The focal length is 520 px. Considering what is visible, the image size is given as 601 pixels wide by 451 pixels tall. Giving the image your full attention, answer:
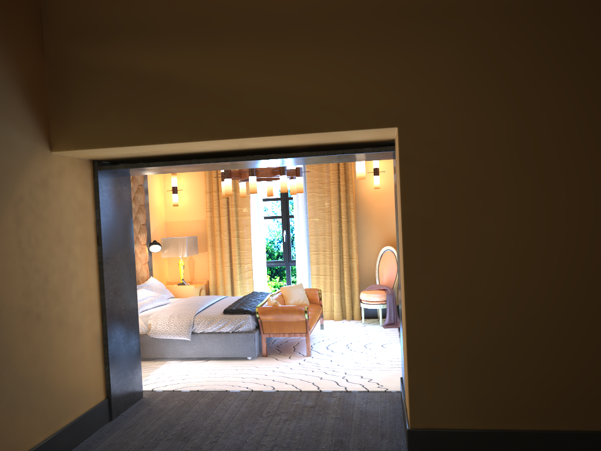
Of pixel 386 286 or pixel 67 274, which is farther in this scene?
pixel 386 286

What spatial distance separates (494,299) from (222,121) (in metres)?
2.17

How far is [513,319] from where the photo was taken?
132 inches

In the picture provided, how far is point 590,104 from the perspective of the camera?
3236mm

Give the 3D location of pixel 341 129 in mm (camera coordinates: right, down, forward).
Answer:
(272, -713, 3472)

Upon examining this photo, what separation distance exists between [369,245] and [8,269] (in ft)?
18.9

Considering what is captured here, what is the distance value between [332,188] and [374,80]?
4659 millimetres

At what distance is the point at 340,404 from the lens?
4527 mm

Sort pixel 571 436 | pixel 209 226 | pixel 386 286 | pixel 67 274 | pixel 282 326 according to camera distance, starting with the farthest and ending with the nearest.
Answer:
pixel 209 226
pixel 386 286
pixel 282 326
pixel 67 274
pixel 571 436

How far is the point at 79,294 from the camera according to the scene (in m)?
4.07

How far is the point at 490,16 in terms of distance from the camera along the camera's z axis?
330 cm

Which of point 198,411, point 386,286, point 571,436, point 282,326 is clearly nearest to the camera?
point 571,436

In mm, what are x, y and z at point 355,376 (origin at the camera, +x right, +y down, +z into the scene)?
(557, 1418, 5285)

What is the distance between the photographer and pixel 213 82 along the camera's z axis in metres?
3.59

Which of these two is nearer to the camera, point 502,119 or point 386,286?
point 502,119

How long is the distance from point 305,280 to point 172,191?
2.60 meters

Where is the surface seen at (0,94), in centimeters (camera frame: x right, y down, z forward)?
(-190, -90, 330)

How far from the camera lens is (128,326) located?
4.75 meters

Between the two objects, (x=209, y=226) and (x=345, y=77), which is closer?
(x=345, y=77)

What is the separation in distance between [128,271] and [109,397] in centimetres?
111

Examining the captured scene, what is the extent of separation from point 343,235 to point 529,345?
15.9 feet

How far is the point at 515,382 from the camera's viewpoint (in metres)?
3.37

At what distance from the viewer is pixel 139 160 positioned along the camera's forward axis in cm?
446
